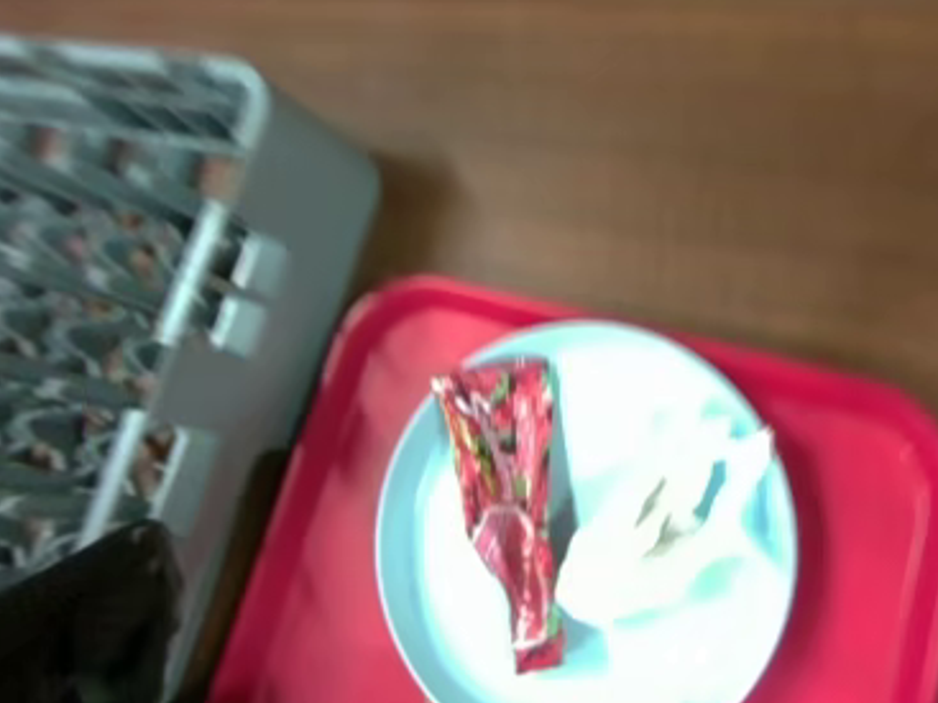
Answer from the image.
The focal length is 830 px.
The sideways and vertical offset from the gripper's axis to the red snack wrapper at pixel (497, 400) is 33mm left and 149mm down.
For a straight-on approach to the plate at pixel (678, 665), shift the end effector 46mm right and 225mm down.
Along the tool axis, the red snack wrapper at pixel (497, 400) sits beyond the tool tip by 252mm.
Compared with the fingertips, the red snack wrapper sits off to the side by 33mm left.
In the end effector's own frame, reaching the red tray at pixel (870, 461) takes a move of 128mm right, 153mm down and 214mm forward.
